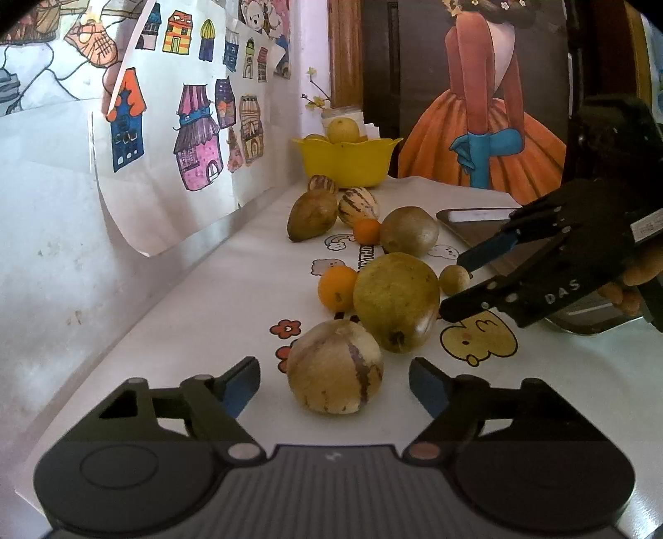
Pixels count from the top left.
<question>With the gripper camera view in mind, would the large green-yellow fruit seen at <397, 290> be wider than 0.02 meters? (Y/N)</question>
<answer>Y.</answer>
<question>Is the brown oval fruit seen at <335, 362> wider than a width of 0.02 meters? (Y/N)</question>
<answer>Y.</answer>
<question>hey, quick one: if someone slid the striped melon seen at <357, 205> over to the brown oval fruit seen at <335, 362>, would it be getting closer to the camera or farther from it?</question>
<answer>Closer.</answer>
